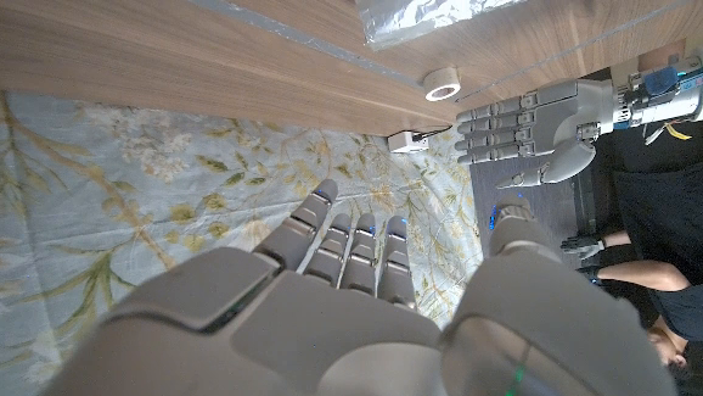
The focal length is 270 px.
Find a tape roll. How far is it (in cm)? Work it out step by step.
Position in the image: (444, 84)
Edge pixels: (424, 88), (459, 80)
Size in the image = √((459 - 424)² + (88 - 80)²) = 36 px
True size ≈ 6.4 cm
Distance from the camera = focal length × true size / size in the image = 270 × 6.4 / 36 = 48.0 cm
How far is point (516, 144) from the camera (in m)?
0.41
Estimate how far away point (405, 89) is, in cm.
54.6
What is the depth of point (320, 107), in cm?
55.2
